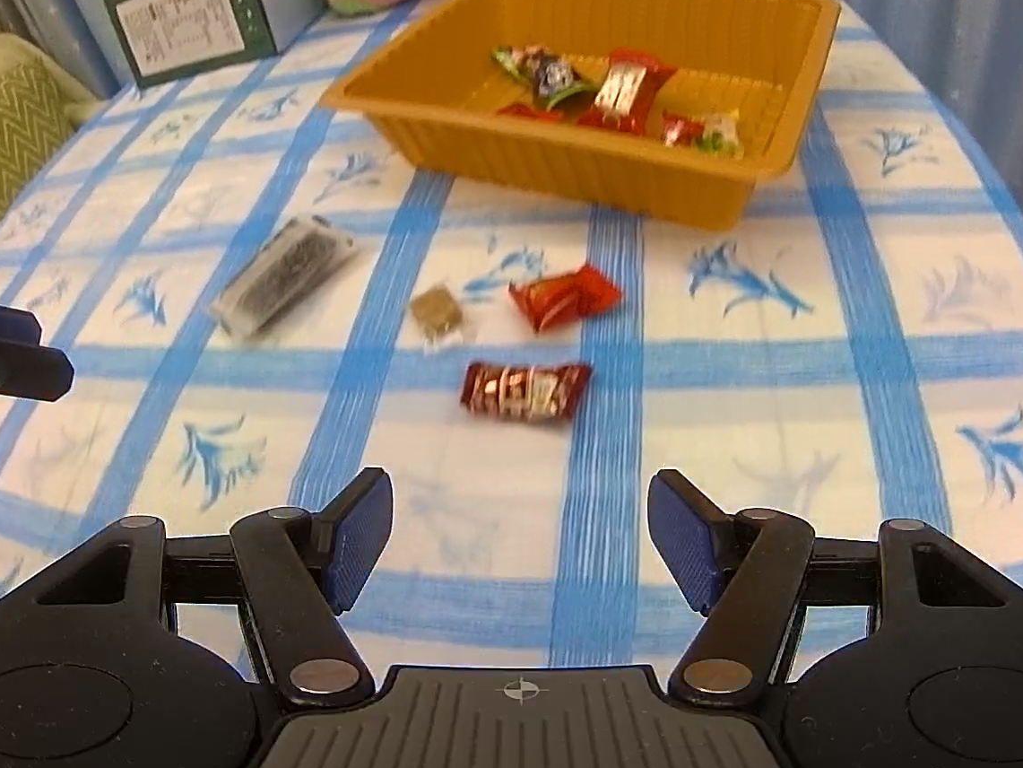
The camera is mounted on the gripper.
(1) When packing a bag, which of the orange ribbed plastic tray located at 743,47 or the red twisted-foil candy located at 499,391 is the less bulky item to fit in?
a) the red twisted-foil candy
b) the orange ribbed plastic tray
Solution: a
(2) To slide the orange ribbed plastic tray located at 743,47 toward the centre of the photo, which side of it should I push, left or right?
a) right
b) left
Solution: a
